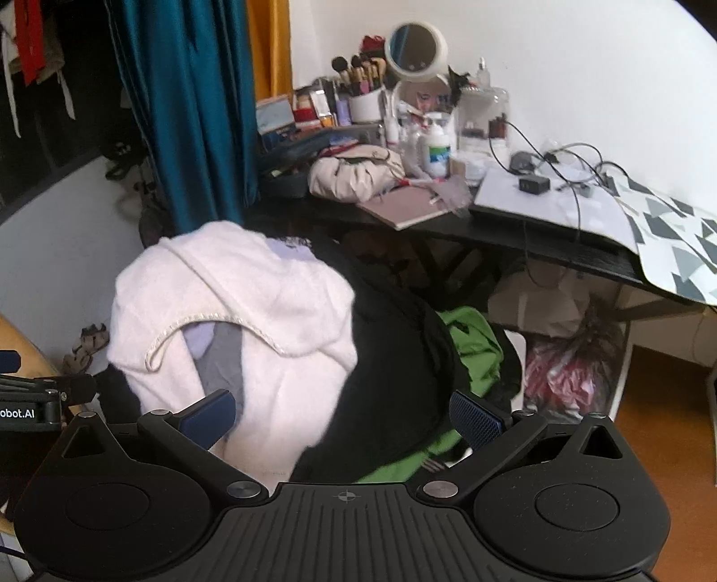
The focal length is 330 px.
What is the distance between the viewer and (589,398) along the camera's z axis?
0.770 meters

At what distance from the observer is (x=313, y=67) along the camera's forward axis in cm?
93.3

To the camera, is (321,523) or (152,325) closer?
(321,523)

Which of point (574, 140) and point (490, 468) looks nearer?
point (490, 468)

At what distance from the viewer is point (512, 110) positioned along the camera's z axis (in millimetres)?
758

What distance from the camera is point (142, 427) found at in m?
0.075

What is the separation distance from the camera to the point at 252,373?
0.424 meters

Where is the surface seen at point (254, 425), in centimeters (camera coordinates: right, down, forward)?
(-11.1, 14.3, 40.3)

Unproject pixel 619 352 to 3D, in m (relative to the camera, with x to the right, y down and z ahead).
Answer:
(0.920, 0.131, 0.830)

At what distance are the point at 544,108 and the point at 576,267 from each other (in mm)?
571

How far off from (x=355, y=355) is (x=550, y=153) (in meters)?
0.869

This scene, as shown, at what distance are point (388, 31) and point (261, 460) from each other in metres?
1.142

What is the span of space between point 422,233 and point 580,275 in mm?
559

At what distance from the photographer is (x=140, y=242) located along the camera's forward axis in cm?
183.2

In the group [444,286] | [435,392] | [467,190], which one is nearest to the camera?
[435,392]

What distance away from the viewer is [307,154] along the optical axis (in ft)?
2.613

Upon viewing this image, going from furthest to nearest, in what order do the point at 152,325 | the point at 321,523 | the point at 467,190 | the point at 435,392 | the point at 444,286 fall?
the point at 444,286, the point at 467,190, the point at 435,392, the point at 152,325, the point at 321,523

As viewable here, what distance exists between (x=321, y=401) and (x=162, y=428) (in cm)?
38.6

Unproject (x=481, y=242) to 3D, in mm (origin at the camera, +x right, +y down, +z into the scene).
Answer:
(264, -133, 590)

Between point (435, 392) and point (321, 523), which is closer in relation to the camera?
point (321, 523)

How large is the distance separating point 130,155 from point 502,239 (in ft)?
5.802

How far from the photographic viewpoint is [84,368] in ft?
4.592

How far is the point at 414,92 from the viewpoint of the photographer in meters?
0.813
